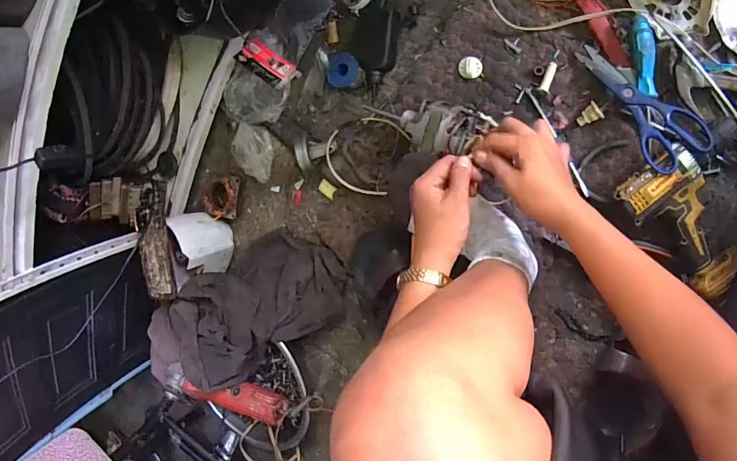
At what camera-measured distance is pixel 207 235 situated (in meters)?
0.770

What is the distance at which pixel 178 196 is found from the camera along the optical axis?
800mm

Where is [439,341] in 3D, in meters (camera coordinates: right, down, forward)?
(0.039, 0.062, 0.246)

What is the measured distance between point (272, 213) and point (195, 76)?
281 millimetres

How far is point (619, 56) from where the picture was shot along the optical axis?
49.3 cm

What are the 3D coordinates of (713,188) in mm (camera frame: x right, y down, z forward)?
(448, -77, 479)

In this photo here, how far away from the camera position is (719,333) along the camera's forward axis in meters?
0.255

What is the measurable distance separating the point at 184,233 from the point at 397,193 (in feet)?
1.276

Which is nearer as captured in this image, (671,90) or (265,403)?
(671,90)

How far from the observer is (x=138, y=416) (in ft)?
3.984

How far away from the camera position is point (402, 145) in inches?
25.39

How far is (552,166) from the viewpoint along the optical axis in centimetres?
41.1

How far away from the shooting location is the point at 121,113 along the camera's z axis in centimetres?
62.5

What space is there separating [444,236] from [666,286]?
215 millimetres

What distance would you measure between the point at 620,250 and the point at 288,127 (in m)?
0.550

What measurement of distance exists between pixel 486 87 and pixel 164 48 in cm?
53.1

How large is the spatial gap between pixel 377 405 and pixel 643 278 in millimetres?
258

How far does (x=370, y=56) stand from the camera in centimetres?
63.5

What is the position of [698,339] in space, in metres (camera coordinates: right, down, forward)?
(0.244, 0.075, 0.267)
